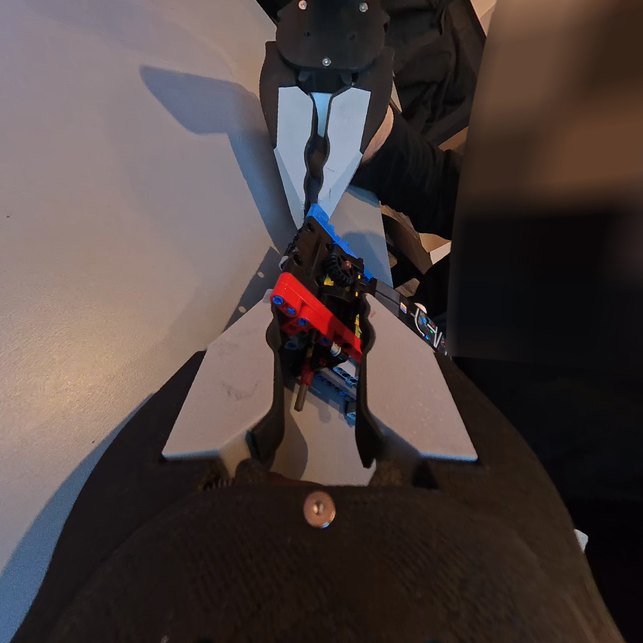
**Question:** what depth is the spot at pixel column 65, row 475 at
(in cm) Leave out the unit.
**Answer:** 8.6

**Question:** I need to know which of the spot at pixel column 187, row 157 and the spot at pixel column 566, row 452 is farther from the camera.
**Answer:** spot at pixel column 566, row 452

**Question:** How far back is the spot at pixel column 318, row 443 relative to the spot at pixel column 276, row 496, as seen by the camera, in cm? Leave out the unit.
**Answer:** 11.5

**Question:** How much distance separates the camera from the spot at pixel column 586, row 466, in cm? Leave out the unit.
**Answer:** 25.6

**Question:** What's the depth of the spot at pixel column 93, row 293 in this frame, in cm? Leave out the unit.
**Answer:** 10.9

